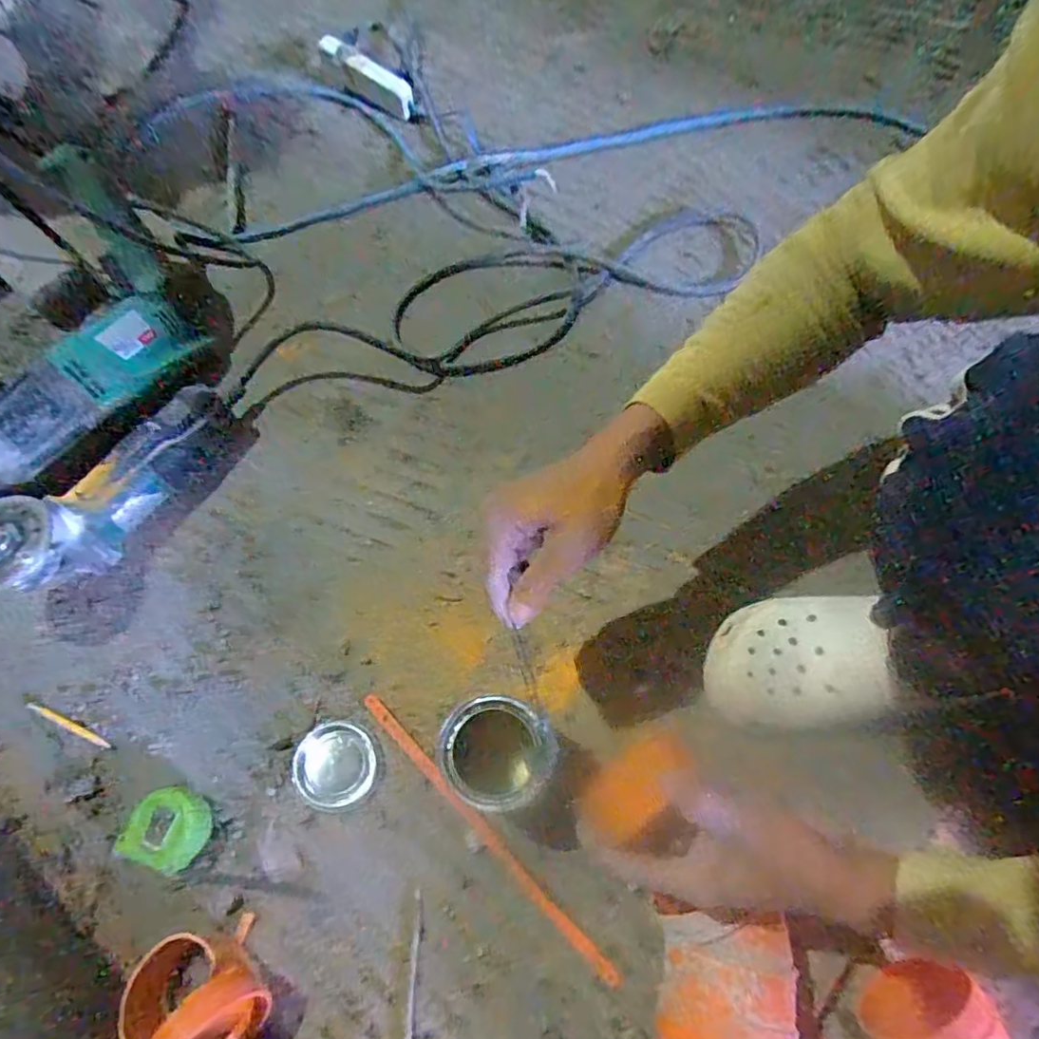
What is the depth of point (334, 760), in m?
0.522
